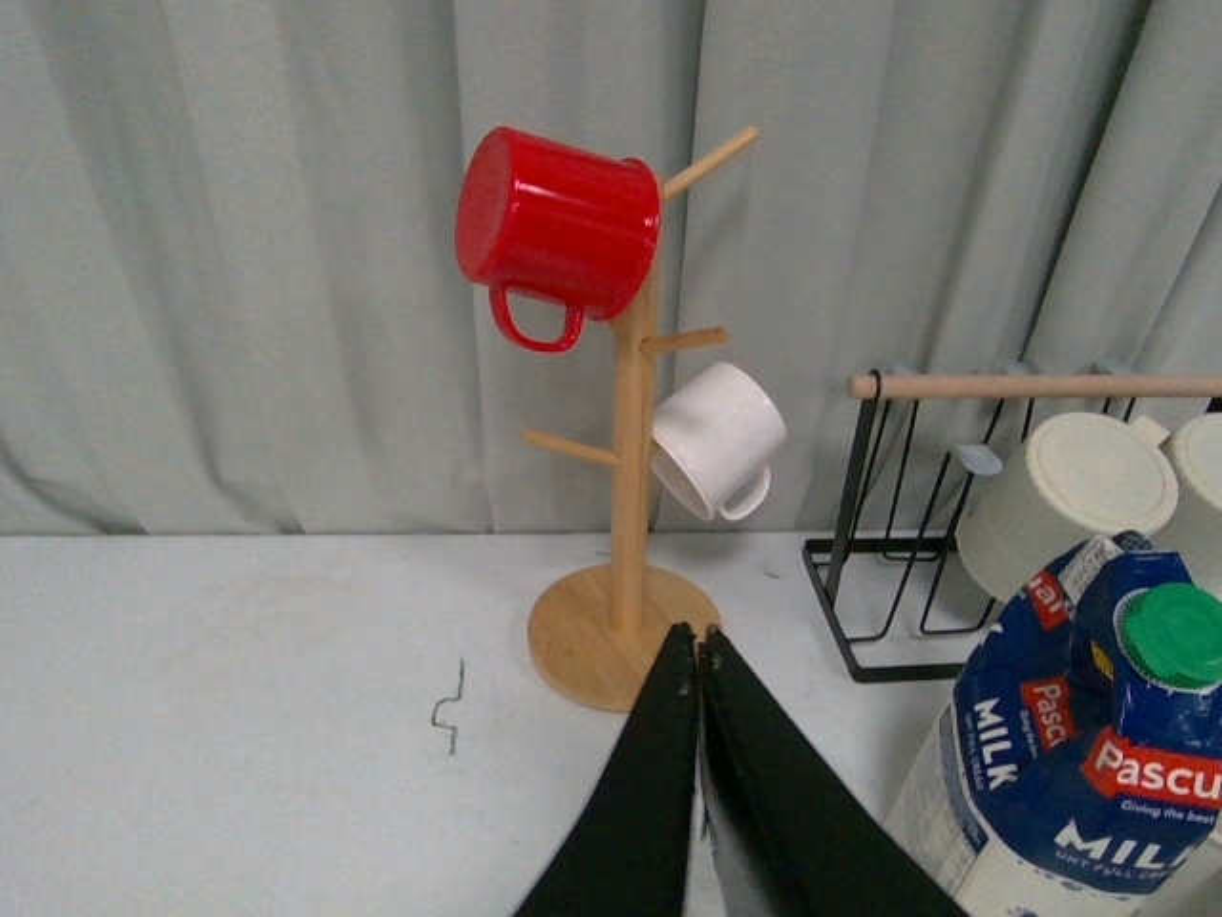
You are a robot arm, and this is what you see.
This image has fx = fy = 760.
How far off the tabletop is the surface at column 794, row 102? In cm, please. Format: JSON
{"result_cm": 31.4}
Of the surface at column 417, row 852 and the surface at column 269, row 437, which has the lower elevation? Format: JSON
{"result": "surface at column 417, row 852"}
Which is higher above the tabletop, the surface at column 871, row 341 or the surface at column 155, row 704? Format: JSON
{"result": "surface at column 871, row 341"}
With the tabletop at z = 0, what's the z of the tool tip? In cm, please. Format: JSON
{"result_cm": 29.1}
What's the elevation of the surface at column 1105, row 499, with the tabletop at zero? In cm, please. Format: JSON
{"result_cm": 15.1}
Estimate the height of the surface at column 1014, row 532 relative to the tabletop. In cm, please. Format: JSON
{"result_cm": 11.6}
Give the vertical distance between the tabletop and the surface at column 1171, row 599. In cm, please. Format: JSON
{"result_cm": 20.9}
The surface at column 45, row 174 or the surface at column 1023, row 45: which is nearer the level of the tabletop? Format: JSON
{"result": "surface at column 45, row 174"}
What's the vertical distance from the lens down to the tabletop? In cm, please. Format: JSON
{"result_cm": 36.4}
